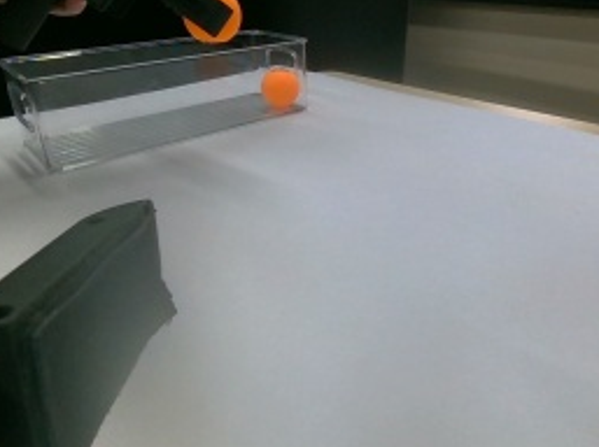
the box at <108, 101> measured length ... 249 mm.
